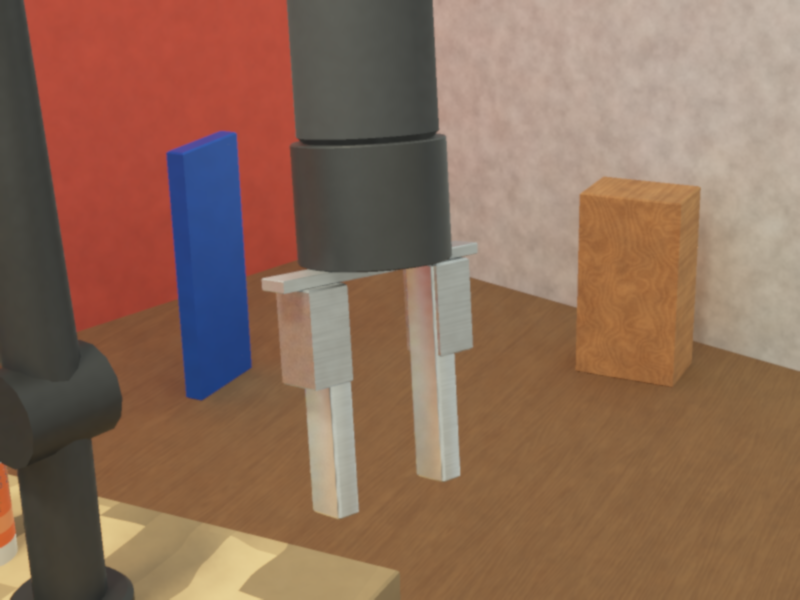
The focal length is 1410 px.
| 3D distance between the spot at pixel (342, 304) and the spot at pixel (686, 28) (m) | 3.0 |
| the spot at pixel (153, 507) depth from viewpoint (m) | 3.0 |
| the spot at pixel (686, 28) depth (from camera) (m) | 3.5 |
